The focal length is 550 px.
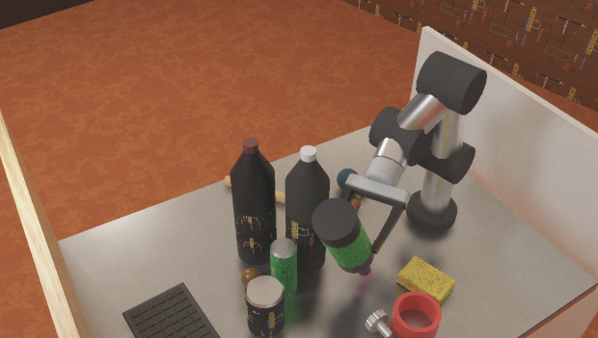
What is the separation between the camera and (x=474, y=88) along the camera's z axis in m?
0.985

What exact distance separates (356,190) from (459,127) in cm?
24.3

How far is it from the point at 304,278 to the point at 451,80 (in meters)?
0.519

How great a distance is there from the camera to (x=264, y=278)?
104.2 centimetres

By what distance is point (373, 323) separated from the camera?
1.048m

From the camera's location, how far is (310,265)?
1.171 meters

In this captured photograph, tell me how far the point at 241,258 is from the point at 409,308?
377 millimetres

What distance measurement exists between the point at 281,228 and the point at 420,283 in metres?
0.349

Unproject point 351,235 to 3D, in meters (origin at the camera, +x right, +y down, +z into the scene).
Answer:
(0.087, 0.110, 0.897)

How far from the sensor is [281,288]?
102.6cm

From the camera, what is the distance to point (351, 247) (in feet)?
3.045

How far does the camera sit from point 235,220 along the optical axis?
3.741ft

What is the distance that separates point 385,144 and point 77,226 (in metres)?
1.841

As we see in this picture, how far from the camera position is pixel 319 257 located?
1.169 metres

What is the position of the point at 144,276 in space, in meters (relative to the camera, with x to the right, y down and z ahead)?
(-0.327, 0.229, 1.182)

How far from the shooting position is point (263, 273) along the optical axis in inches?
46.81

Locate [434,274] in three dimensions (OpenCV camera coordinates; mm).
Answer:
(287, 225, 1140)
